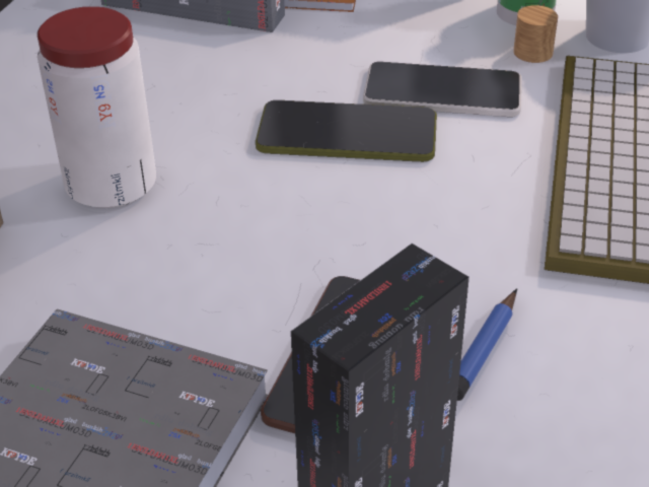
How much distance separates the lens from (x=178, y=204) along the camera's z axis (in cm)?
90.2

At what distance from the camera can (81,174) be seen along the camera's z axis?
2.860 feet

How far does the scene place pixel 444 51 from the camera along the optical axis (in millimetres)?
1080

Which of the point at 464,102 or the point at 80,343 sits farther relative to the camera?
the point at 464,102

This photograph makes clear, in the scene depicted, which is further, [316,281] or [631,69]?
[631,69]

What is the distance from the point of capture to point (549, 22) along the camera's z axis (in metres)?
1.04

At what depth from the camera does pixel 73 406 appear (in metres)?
0.70

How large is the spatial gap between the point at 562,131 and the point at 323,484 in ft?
1.55

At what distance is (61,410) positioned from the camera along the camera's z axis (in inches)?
27.68

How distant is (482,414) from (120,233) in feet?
1.07

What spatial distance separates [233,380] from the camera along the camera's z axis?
720mm

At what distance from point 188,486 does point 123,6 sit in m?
0.64

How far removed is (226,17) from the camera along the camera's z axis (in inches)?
43.92

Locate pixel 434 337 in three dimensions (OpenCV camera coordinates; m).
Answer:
(0.057, 0.048, 0.566)

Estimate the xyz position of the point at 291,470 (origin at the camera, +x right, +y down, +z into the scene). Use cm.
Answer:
(-2.1, 14.3, 69.6)

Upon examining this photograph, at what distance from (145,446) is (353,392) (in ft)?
0.67

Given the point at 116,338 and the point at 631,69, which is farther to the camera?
the point at 631,69
